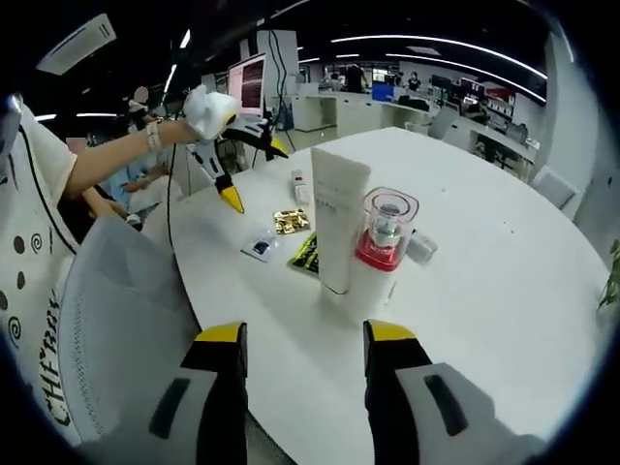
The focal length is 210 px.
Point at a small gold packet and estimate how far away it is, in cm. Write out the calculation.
Pixel: (289, 222)
Edge pixels: (275, 224), (307, 218)
Size in the image = sqrt((307 - 275)^2 + (224 - 218)^2) = 33 px
Real size: about 6.3 cm
Depth = focal length * real size / size in the image = 210 * 6.3 / 33 = 40.1 cm
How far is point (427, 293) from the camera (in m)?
0.249
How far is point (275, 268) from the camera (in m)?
0.310
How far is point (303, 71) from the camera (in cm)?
394.3
